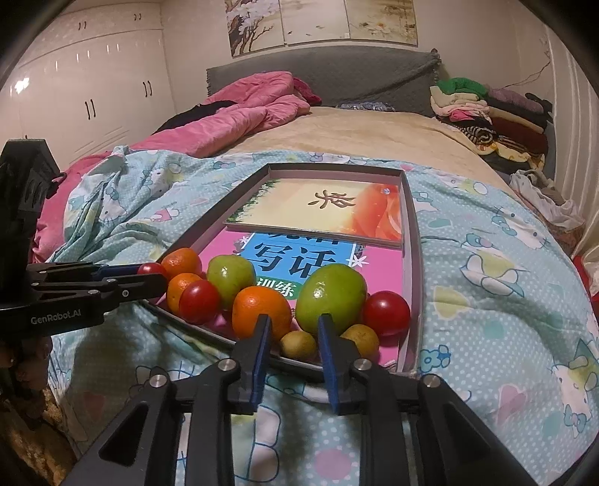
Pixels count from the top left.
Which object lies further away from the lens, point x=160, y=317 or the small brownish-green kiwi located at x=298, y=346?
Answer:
point x=160, y=317
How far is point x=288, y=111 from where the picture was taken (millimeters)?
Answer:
1006 mm
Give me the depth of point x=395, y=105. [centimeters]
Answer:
138.6 cm
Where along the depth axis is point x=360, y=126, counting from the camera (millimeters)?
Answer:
761 mm
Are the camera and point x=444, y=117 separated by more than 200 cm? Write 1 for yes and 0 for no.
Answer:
0
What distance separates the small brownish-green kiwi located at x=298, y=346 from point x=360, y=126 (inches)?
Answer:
35.1 in
